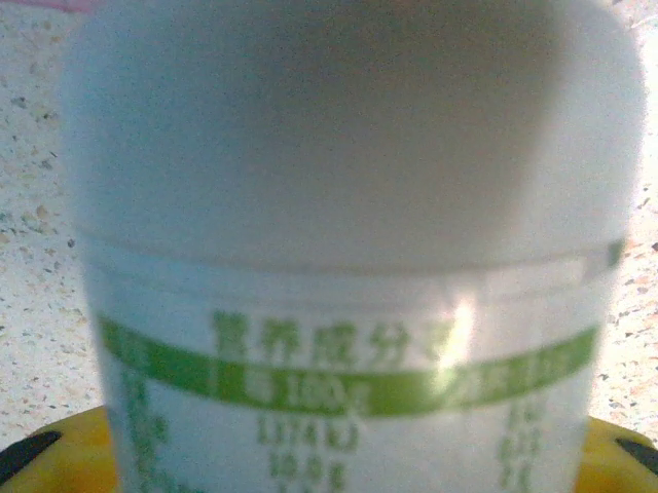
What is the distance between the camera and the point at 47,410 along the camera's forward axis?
5.93 inches

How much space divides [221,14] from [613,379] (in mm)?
158

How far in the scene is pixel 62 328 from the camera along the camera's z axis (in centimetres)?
12.6

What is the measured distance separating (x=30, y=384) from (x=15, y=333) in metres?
0.027

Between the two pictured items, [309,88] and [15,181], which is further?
[15,181]

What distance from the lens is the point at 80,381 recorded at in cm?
14.1

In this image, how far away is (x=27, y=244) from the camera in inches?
4.27

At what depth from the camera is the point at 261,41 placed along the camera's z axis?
0.049 meters

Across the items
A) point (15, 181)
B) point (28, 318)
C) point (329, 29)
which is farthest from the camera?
point (28, 318)

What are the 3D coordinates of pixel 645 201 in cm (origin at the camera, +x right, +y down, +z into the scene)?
(7.8, -1.1, 9.8)

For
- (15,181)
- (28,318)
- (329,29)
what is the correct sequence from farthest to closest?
1. (28,318)
2. (15,181)
3. (329,29)

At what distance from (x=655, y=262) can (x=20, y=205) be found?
0.555 feet

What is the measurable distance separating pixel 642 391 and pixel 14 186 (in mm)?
202

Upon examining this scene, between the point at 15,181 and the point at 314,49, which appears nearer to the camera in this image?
the point at 314,49

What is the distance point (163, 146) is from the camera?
0.053 metres

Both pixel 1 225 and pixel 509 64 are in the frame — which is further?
pixel 1 225

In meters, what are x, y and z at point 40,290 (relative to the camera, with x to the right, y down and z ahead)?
(-0.085, 0.013, 0.117)

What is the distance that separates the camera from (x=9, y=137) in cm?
9.2

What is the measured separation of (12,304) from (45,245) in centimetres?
2.8

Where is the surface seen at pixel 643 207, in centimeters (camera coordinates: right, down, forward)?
(7.8, -0.9, 9.9)

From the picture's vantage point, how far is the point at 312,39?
4.9cm

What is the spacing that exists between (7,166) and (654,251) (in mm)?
166

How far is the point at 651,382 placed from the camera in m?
0.135
